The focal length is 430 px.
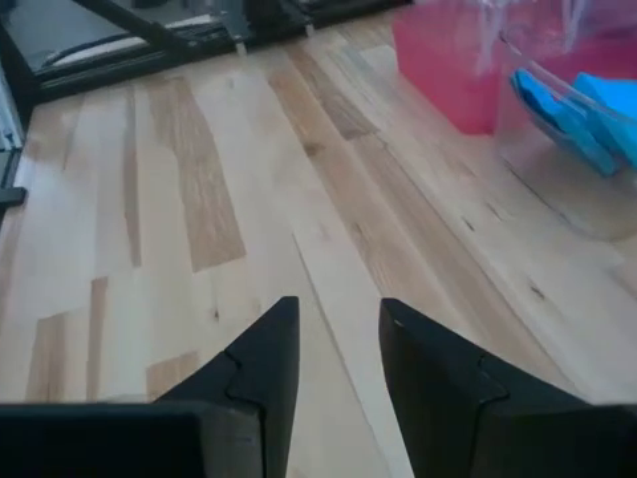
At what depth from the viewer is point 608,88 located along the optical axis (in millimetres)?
348

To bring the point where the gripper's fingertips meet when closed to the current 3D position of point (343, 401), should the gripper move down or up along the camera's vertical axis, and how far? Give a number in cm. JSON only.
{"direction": "down", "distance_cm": 8.6}

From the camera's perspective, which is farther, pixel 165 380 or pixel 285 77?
pixel 285 77

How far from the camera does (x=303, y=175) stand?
43.8 cm

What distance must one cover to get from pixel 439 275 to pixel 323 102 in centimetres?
29.0

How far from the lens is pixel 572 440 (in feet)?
0.140

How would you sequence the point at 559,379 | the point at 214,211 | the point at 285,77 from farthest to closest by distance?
the point at 285,77
the point at 214,211
the point at 559,379

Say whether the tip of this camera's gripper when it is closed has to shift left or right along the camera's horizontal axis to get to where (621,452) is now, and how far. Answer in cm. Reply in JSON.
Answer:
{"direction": "right", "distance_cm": 2.1}

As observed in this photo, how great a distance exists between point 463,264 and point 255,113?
1.067ft

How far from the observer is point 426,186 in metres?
0.407

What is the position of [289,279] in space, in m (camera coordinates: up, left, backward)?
(-0.033, 0.024, -0.350)

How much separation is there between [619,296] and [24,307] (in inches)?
18.46

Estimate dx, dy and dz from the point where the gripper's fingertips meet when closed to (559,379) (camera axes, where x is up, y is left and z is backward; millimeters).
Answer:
(-69, -144, -163)

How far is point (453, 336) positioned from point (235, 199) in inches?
14.41

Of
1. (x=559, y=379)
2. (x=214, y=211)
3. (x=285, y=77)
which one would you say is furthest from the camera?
(x=285, y=77)

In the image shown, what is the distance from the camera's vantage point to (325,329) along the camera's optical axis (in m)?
0.315

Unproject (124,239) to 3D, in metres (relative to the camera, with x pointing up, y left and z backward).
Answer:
(-0.001, 0.188, -0.405)

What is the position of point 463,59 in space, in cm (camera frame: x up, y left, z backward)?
(17.7, -14.2, -42.7)

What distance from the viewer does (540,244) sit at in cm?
34.5

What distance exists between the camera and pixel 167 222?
0.414 meters

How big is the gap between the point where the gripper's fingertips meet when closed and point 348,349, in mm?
202

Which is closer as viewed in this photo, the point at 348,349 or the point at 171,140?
the point at 348,349

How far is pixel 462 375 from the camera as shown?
0.067 meters

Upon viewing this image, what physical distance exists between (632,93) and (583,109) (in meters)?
0.067

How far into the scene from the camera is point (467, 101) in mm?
430

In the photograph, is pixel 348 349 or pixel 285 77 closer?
pixel 348 349

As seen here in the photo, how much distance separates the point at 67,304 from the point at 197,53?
1.485ft
